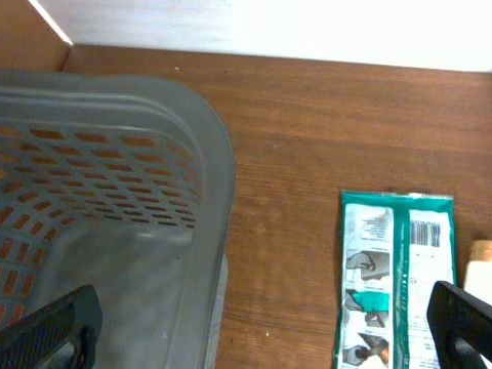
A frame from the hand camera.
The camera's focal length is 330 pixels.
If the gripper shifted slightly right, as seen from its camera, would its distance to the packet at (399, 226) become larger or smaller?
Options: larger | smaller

smaller

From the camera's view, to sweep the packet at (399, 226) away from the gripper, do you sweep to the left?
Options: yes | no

no

